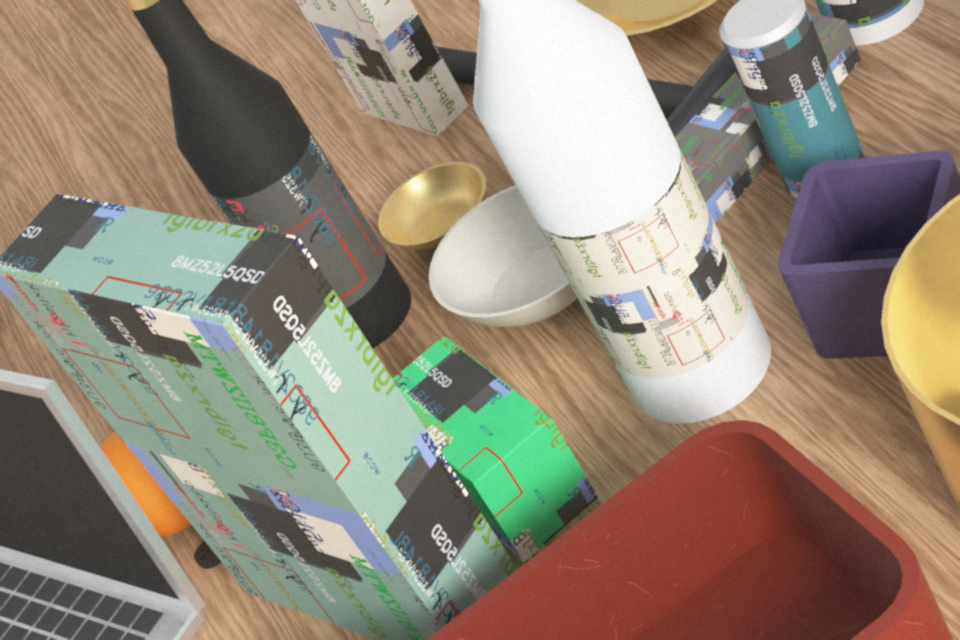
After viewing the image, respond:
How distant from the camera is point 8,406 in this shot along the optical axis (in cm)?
112.2

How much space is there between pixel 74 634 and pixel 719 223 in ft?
1.579

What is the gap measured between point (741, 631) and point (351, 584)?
0.215 metres

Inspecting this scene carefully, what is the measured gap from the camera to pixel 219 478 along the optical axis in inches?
41.75

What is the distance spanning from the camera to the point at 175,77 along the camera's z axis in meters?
1.189

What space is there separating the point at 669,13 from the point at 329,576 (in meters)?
0.554

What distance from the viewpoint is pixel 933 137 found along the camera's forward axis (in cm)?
122.1

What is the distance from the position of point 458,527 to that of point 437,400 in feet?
0.371

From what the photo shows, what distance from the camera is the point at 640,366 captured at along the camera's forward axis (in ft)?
3.650

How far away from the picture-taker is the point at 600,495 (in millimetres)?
1126

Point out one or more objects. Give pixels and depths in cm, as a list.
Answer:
- bowl (499, 266): 130.3 cm
- box (257, 412): 95.4 cm

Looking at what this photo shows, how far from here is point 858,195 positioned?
3.738 feet

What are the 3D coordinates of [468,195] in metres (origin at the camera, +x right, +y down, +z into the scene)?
(-0.008, -0.088, 1.376)

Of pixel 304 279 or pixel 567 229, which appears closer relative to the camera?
pixel 304 279

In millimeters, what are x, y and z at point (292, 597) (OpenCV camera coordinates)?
(-110, 163, 1149)

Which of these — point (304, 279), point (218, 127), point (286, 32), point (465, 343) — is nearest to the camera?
point (304, 279)

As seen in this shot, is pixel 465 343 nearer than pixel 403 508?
No

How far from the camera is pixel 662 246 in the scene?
105.2 centimetres
